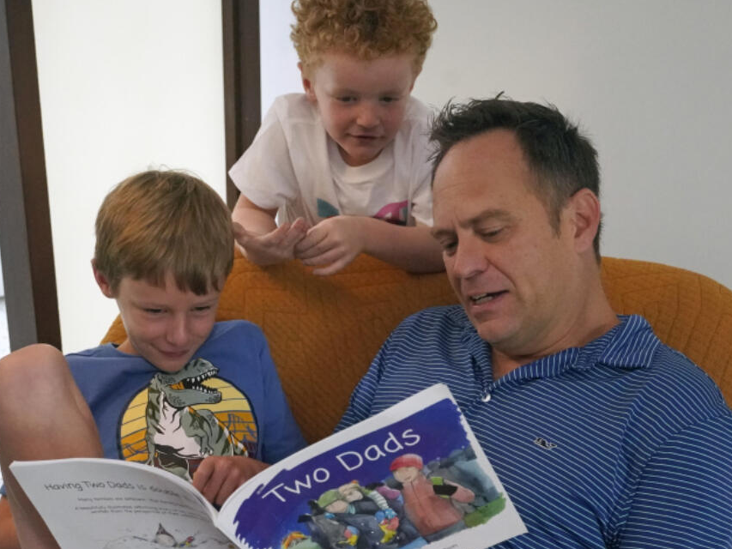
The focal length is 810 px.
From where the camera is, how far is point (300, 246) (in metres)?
1.42

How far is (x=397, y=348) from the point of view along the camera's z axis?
1.39m

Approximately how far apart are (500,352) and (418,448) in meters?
0.47

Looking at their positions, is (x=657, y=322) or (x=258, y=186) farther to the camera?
(x=258, y=186)

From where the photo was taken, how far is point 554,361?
1162mm

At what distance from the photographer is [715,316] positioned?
4.31ft

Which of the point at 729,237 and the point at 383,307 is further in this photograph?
the point at 729,237

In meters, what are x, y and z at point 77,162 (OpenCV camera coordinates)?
(-0.81, -0.32, 2.26)

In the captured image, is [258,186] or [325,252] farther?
[258,186]

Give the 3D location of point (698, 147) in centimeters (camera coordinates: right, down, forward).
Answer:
(73, -28, 185)

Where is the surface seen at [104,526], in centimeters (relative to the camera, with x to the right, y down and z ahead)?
(-29, 28, 88)

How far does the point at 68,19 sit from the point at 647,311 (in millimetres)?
1643

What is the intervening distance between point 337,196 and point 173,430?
679 mm

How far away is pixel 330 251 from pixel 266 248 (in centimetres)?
12

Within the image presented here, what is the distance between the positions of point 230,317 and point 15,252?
834mm

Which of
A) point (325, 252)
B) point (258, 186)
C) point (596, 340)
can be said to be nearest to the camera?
point (596, 340)

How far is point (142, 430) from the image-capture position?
125cm

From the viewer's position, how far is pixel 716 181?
6.01ft

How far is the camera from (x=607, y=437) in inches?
41.8

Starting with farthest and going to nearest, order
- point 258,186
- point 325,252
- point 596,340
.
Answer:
point 258,186
point 325,252
point 596,340

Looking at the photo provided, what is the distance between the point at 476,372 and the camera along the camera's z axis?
1258mm

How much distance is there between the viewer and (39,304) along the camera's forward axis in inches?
80.0

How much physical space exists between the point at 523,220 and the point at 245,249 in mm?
547
